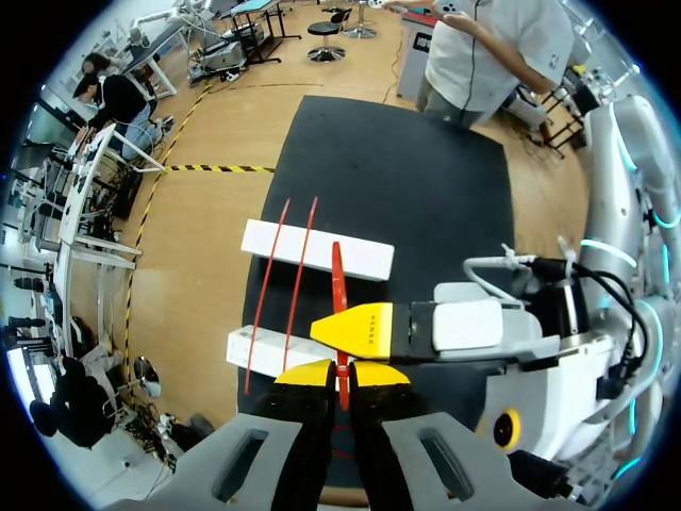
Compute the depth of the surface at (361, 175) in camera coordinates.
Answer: 53.2 cm.
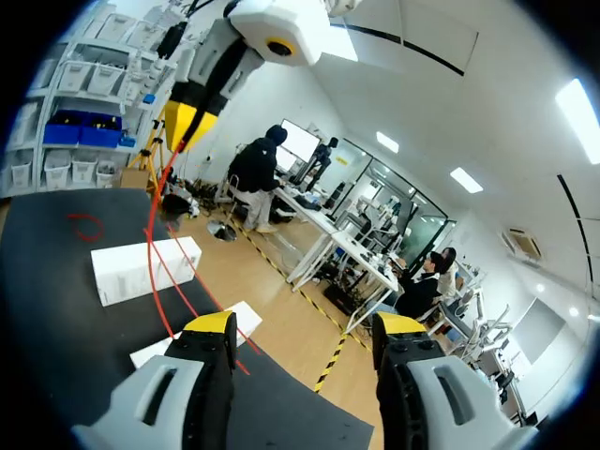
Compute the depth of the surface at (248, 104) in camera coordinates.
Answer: 247.3 cm.
